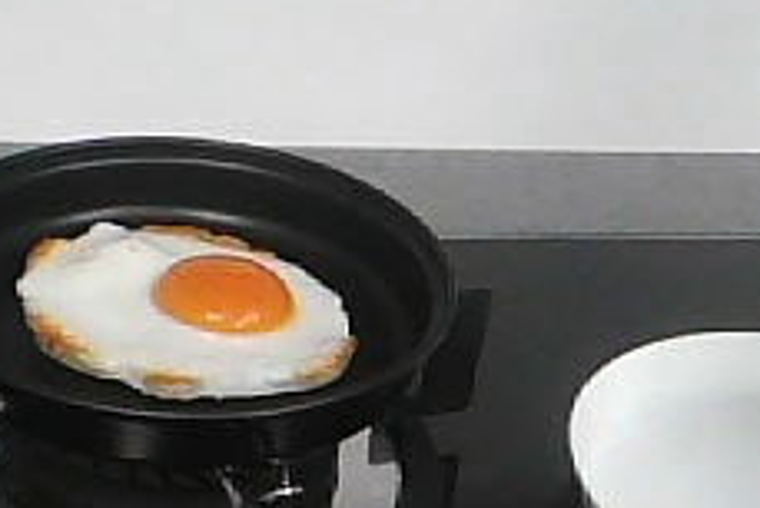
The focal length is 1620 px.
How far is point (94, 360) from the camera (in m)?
0.457
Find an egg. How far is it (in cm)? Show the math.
Location: (174, 310)
Edge pixels: (20, 305), (345, 318)
Size in pixels = sqrt((345 - 20)**2 + (318 - 305)**2) = 325 px
Physical size ~ 9.7 cm
Depth = focal length * physical size / size in pixels = 1620 * 9.7 / 325 = 48.4 cm
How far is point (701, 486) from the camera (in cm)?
55.9
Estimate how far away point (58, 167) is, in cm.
52.8
